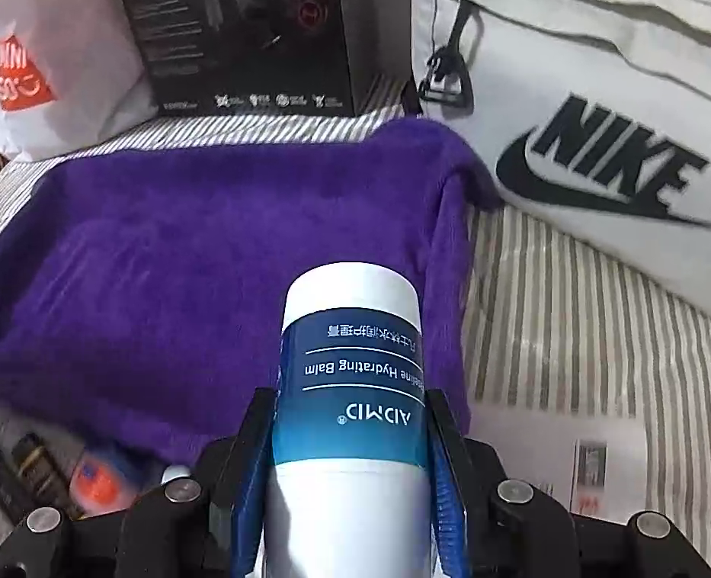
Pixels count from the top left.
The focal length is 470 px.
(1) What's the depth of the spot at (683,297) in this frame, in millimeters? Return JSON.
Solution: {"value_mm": 225}
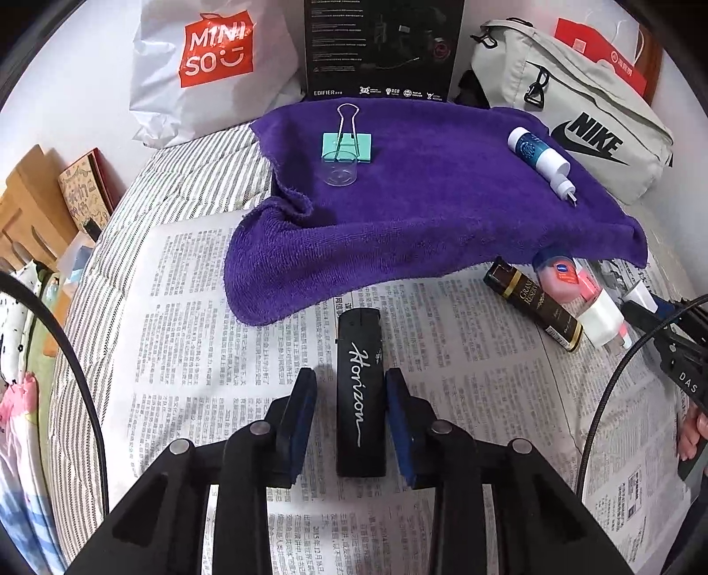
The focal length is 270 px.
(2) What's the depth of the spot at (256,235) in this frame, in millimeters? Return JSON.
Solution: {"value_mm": 123}
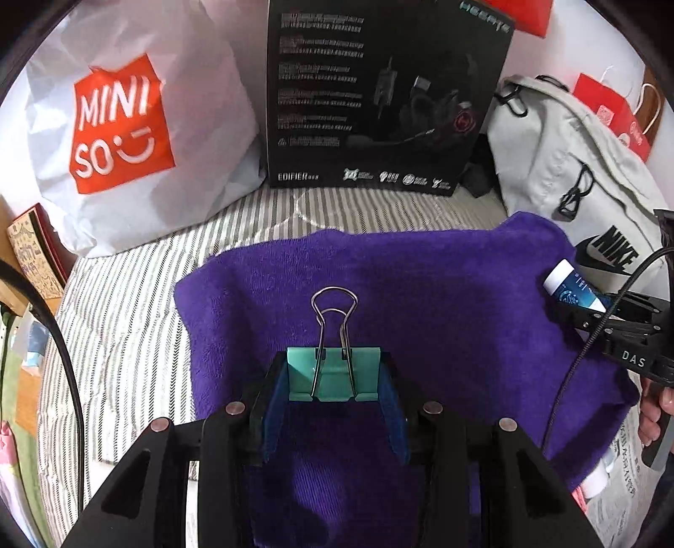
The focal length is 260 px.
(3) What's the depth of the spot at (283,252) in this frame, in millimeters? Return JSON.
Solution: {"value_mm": 152}
